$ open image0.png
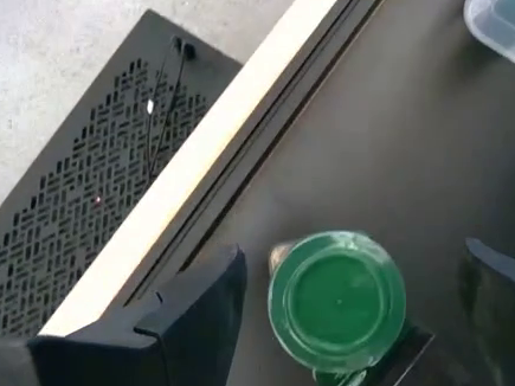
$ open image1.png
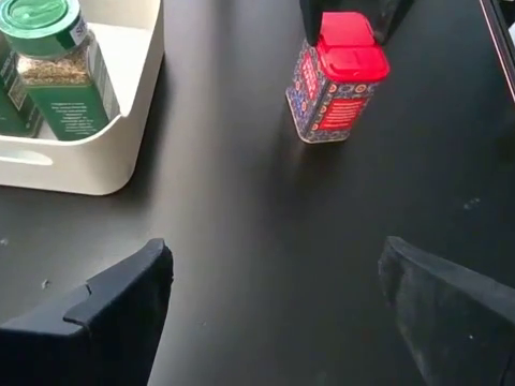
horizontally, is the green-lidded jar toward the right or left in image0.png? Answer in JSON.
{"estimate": "right"}
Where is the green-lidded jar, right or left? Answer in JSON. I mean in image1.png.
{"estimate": "left"}
